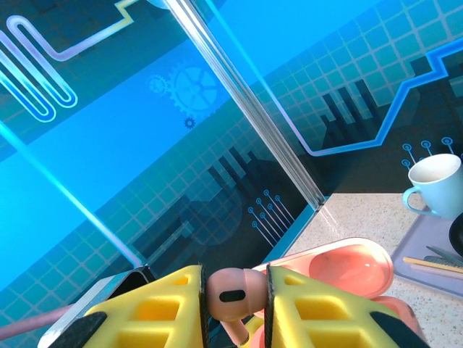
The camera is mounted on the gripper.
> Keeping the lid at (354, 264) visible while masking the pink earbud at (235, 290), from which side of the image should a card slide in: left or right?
left
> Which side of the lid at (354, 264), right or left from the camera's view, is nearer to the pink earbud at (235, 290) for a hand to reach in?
left
